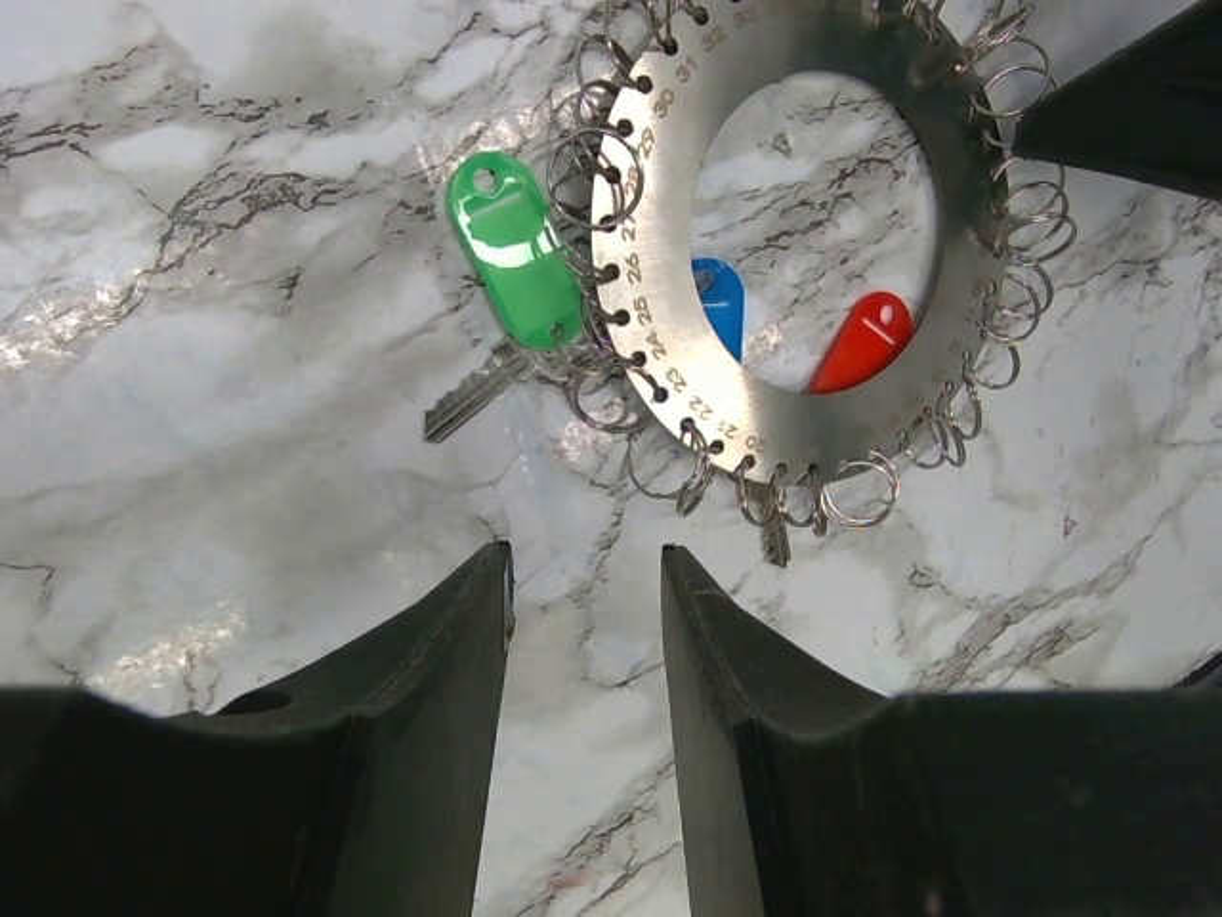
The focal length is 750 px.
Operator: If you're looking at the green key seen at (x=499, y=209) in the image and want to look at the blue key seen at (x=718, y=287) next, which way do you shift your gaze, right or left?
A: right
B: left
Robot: A
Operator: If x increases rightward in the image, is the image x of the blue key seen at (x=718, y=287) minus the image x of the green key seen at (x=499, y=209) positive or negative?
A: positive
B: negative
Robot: A
